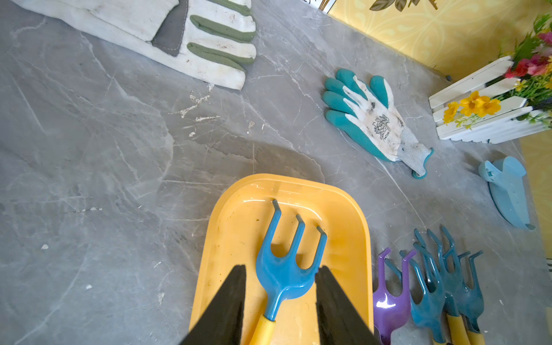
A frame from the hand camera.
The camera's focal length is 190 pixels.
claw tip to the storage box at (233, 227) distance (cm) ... 14
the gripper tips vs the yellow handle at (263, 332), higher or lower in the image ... higher
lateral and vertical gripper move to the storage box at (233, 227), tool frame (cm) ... left: 5; down: 7
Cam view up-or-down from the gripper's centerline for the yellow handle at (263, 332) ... down
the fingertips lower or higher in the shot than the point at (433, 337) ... higher
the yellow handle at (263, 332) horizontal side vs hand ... left
